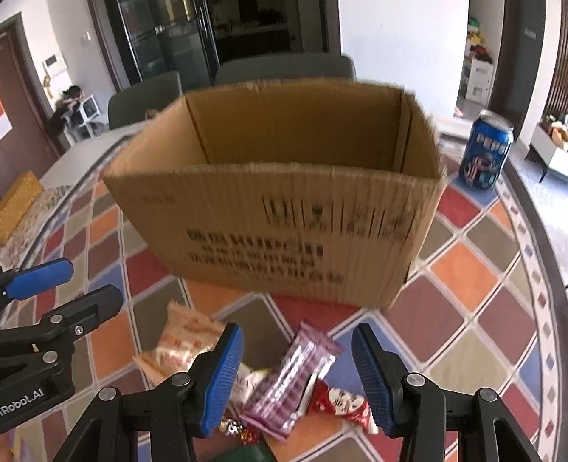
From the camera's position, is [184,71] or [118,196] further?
[184,71]

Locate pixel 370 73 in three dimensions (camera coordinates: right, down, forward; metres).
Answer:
(0.402, -0.779, 1.060)

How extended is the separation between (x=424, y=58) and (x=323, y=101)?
3.787 feet

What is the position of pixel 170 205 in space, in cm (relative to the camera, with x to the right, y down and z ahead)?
(-7.7, -1.9, 16.6)

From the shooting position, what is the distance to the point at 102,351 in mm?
224

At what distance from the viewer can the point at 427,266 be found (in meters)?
0.242

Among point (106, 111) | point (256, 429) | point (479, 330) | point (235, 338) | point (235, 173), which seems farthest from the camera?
point (106, 111)

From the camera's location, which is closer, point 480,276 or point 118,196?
point 118,196

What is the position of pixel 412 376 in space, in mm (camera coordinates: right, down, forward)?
(43, 48, 70)

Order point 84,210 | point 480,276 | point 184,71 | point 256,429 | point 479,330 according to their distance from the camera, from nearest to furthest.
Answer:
point 256,429 < point 479,330 < point 480,276 < point 84,210 < point 184,71

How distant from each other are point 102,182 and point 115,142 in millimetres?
250

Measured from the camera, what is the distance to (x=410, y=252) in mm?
144

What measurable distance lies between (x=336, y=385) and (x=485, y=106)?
3669mm

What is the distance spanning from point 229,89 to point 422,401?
282 mm

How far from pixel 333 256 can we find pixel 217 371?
0.107m

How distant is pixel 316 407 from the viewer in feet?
0.520

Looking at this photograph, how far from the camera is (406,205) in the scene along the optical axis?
118mm

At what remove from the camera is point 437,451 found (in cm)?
3.8

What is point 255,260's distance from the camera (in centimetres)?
19.7

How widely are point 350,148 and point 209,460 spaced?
12.66 inches

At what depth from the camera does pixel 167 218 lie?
7.08 inches

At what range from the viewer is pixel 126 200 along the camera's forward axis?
0.574 ft

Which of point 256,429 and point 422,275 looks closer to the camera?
point 256,429
